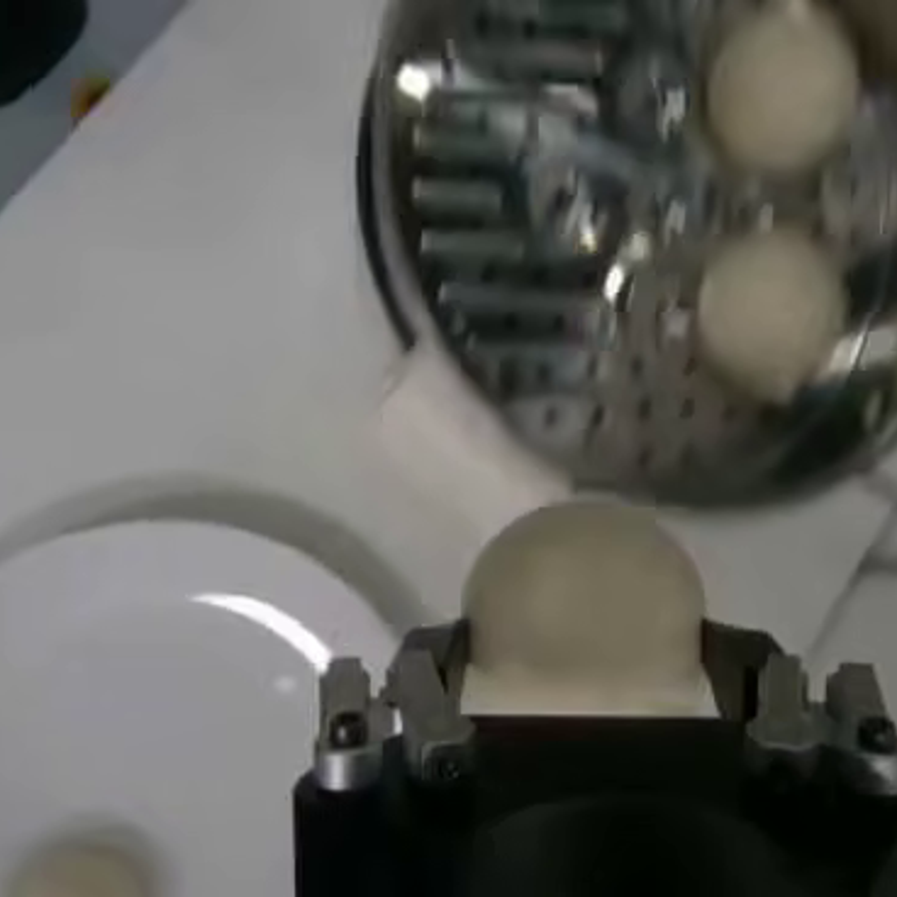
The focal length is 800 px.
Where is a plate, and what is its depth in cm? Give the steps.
Position in the image: (96, 708)
Edges: (118, 525), (118, 849)
Size in pixels = 849 - 525 = 324 px
True size ~ 19.7 cm
Depth = focal length * true size / size in pixels = 800 * 19.7 / 324 = 48.6 cm
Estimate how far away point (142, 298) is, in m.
0.46
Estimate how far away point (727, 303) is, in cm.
38.6
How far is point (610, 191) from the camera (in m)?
0.40
